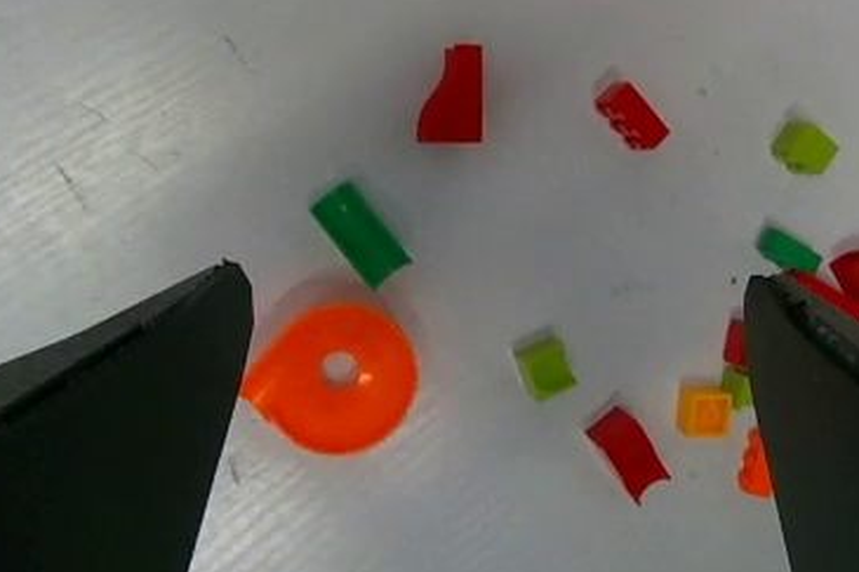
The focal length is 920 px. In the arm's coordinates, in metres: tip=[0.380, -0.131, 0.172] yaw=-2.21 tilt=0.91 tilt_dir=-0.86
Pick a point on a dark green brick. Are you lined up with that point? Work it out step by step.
Dark green brick: pixel (358, 231)
Going straight down, the gripper lands at: (388, 231)
Gap right in the picture ≈ -0.009 m
Gap up in the picture ≈ -0.001 m
Picture right, in the arm's axes = (cos(yaw), sin(yaw)) = (cos(-2.21), sin(-2.21)) = (-0.597, -0.803)
Picture up, in the arm's axes = (-sin(yaw), cos(yaw)) = (0.803, -0.597)
Move = gap right * picture right + gap up * picture up = -0.009 * (-0.597, -0.803) + (-0.001) * (0.803, -0.597) = (0.005, 0.008) m
Target = tip + move = (0.380, -0.131) + (0.005, 0.008) = (0.385, -0.123) m
Distance to move = sqrt(0.005^2 + 0.008^2) = 0.009 m
Lined up (within 0.02 m)? 0.009 < 0.02, so yes
